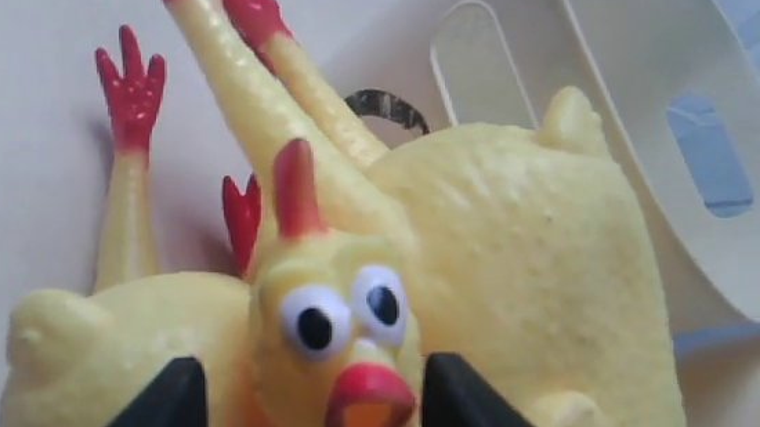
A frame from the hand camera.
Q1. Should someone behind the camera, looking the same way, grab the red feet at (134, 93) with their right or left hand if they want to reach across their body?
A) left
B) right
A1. B) right

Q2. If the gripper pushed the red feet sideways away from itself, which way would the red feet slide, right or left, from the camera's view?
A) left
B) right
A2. A) left

